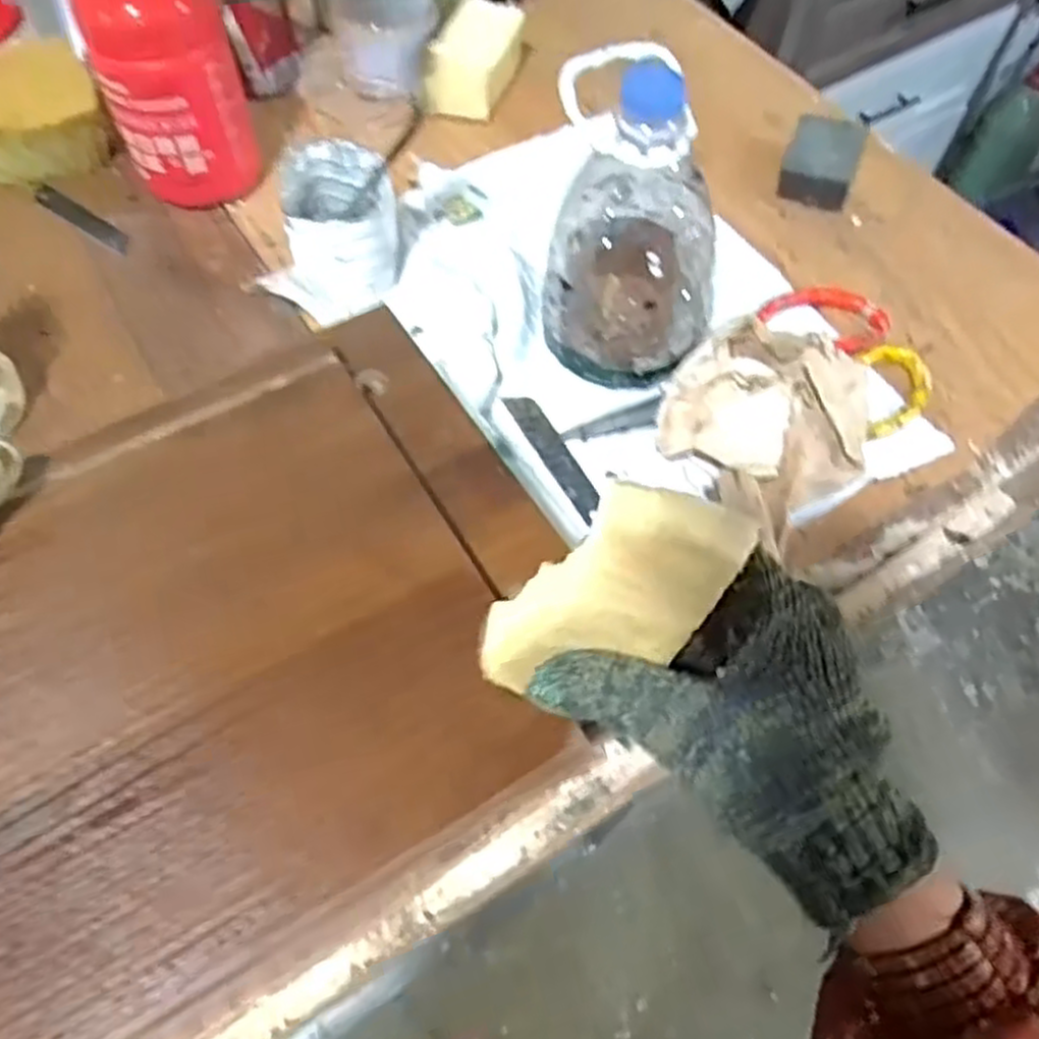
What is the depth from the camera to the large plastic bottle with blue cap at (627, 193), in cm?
44.7
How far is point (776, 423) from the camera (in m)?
0.43
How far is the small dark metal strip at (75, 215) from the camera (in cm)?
54.7
